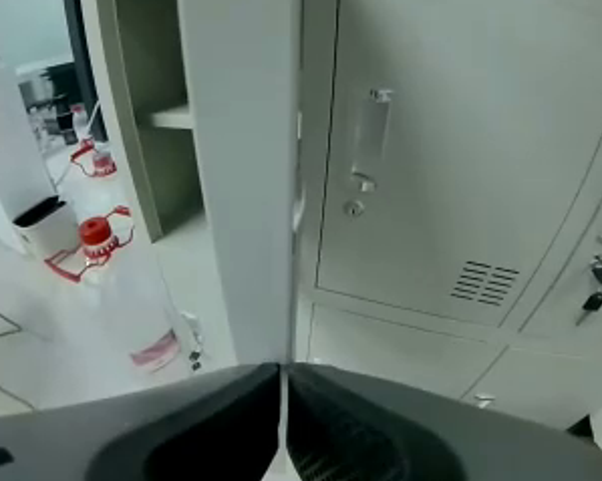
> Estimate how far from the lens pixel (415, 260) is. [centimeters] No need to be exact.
Roughly 35 centimeters from the viewpoint.
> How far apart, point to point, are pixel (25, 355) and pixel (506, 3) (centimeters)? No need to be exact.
It comes to 139 centimeters.
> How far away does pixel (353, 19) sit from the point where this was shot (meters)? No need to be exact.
That's 0.22 meters.
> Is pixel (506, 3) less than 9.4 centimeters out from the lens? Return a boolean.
false
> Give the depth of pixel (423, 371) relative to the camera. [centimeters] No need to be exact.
It's roughly 47 centimeters from the lens.
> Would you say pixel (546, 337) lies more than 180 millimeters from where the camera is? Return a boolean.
true
